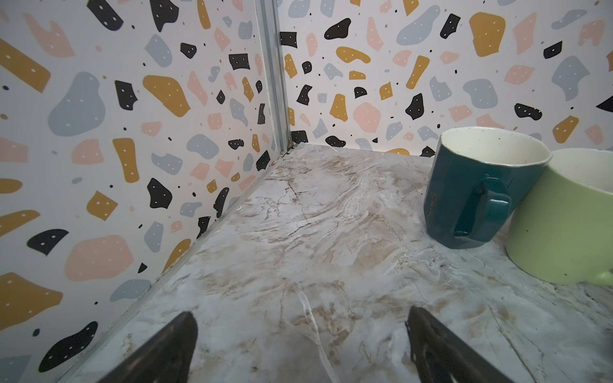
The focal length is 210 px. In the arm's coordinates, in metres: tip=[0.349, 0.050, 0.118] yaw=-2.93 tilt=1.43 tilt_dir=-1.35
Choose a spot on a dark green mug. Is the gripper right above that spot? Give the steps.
Dark green mug: at (463, 184)
Where the gripper would land: below the picture
Gap right in the picture ≈ 0.152 m
Gap up in the picture ≈ 0.125 m
Picture right, in the arm's axes = (cos(yaw), sin(yaw)) = (cos(-2.93), sin(-2.93)) = (-0.978, -0.210)
Picture up, in the arm's axes = (-sin(yaw), cos(yaw)) = (0.210, -0.978)
Move = gap right · picture right + gap up · picture up = 0.152 · (-0.978, -0.210) + 0.125 · (0.210, -0.978) = (-0.122, -0.154) m
Target = tip + move = (0.349, 0.050) + (-0.122, -0.154) = (0.227, -0.104) m
Length of the move = √((-0.122)² + (-0.154)²) = 0.196 m
Lined up (within 0.02 m)? 0.196 ≥ 0.02, so no
